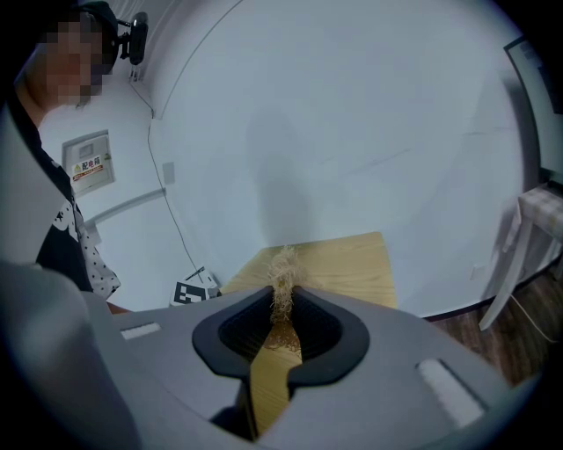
What's the camera depth reading for point [340, 175] in millimeters? Reply in plain English.
Looking through the camera, point [340, 175] is about 425 mm away.

how far apart point [286, 213] and point [217, 185]
[millimeters] Reply in plain English.
The estimated distance from point [217, 185] to point [286, 213] is 460 mm.

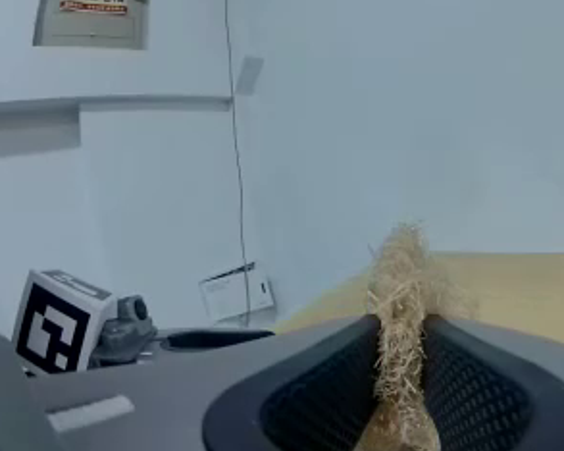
What's the camera depth reading for point [206, 112] in millimeters? Reply in plain English.
Looking through the camera, point [206, 112] is about 1370 mm away.

how far apart point [226, 139] and point [206, 112]
[millimeters] Reply in plain English.
The estimated distance from point [206, 112] to point [226, 139] is 154 mm.

